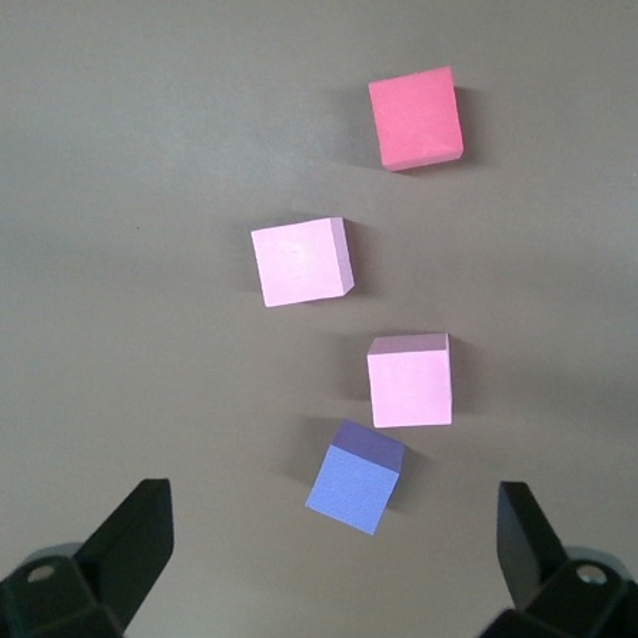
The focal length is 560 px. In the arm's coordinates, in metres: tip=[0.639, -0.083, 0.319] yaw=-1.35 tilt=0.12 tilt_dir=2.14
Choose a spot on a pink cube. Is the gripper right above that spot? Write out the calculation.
Pink cube: pixel (408, 365)
Going straight down, the gripper lands at: (399, 327)
Offset right in the picture ≈ 0.010 m
Offset up in the picture ≈ -0.019 m
Picture right, in the arm's axes = (cos(yaw), sin(yaw)) = (cos(-1.35), sin(-1.35)) = (0.219, -0.976)
Picture up, in the arm's axes = (-sin(yaw), cos(yaw)) = (0.976, 0.219)
Move = offset right × picture right + offset up × picture up = 0.010 × (0.219, -0.976) + (-0.019) × (0.976, 0.219) = (-0.016, -0.014) m
New position = tip + move = (0.639, -0.083) + (-0.016, -0.014) = (0.623, -0.097) m
Length of the move = √((-0.016)² + (-0.014)²) = 0.021 m
Lined up (within 0.02 m)? 0.021 ≥ 0.02, so no
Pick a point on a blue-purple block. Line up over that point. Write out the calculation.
Blue-purple block: pixel (362, 462)
Going straight down, the gripper lands at: (399, 327)
Offset right in the picture ≈ -0.028 m
Offset up in the picture ≈ -0.100 m
Picture right, in the arm's axes = (cos(yaw), sin(yaw)) = (cos(-1.35), sin(-1.35)) = (0.219, -0.976)
Picture up, in the arm's axes = (-sin(yaw), cos(yaw)) = (0.976, 0.219)
Move = offset right × picture right + offset up × picture up = -0.028 × (0.219, -0.976) + (-0.100) × (0.976, 0.219) = (-0.104, 0.005) m
New position = tip + move = (0.639, -0.083) + (-0.104, 0.005) = (0.535, -0.078) m
Length of the move = √((-0.104)² + 0.005²) = 0.104 m
Lined up before moving (within 0.02 m)? 0.104 ≥ 0.02, so no
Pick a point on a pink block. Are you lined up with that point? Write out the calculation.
Pink block: pixel (416, 119)
Going straight down, the gripper lands at: (399, 327)
Offset right in the picture ≈ 0.018 m
Offset up in the picture ≈ 0.163 m
Picture right, in the arm's axes = (cos(yaw), sin(yaw)) = (cos(-1.35), sin(-1.35)) = (0.219, -0.976)
Picture up, in the arm's axes = (-sin(yaw), cos(yaw)) = (0.976, 0.219)
Move = offset right × picture right + offset up × picture up = 0.018 × (0.219, -0.976) + 0.163 × (0.976, 0.219) = (0.163, 0.018) m
New position = tip + move = (0.639, -0.083) + (0.163, 0.018) = (0.802, -0.065) m
Length of the move = √(0.163² + 0.018²) = 0.164 m
Lined up (within 0.02 m)? 0.164 ≥ 0.02, so no
